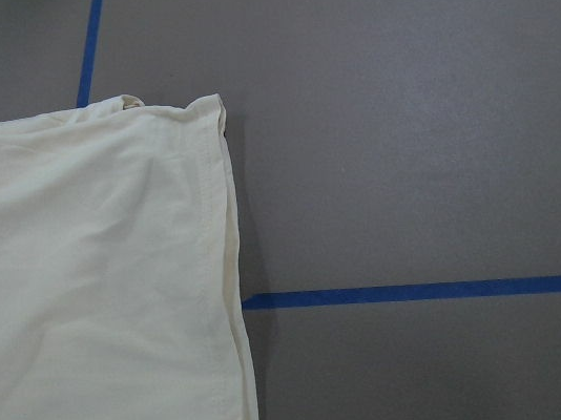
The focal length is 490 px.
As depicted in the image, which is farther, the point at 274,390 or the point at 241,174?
the point at 241,174

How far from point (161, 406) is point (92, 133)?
211 mm

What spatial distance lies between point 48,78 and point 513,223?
0.38 metres

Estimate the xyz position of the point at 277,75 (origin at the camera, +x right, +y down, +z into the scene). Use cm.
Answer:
(-0.2, -10.5, 37.9)

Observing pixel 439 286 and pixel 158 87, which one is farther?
pixel 158 87

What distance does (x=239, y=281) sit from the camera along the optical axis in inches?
12.32

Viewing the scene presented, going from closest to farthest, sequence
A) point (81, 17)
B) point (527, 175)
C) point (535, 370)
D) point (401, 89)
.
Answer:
1. point (535, 370)
2. point (527, 175)
3. point (401, 89)
4. point (81, 17)

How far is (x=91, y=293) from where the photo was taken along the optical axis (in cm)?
32.8

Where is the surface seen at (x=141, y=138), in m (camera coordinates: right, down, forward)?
(-0.106, -0.055, 0.374)

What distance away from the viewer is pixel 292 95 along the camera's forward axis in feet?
1.21

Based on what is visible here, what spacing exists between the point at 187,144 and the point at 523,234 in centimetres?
24.2

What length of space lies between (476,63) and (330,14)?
0.397 ft

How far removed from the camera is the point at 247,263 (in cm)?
32.9

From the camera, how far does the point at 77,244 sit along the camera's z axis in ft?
1.13

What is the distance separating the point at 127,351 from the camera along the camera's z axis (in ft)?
1.01

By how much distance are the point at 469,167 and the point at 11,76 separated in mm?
380

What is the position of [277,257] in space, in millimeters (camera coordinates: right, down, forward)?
(-2, 32, 326)

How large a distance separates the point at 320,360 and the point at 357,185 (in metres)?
0.12

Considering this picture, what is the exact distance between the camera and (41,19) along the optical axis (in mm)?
441

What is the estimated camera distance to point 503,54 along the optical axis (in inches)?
13.87

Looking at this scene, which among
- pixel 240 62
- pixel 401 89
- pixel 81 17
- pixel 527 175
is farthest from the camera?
pixel 81 17

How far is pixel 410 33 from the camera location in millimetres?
373

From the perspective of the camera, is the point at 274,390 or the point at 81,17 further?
the point at 81,17
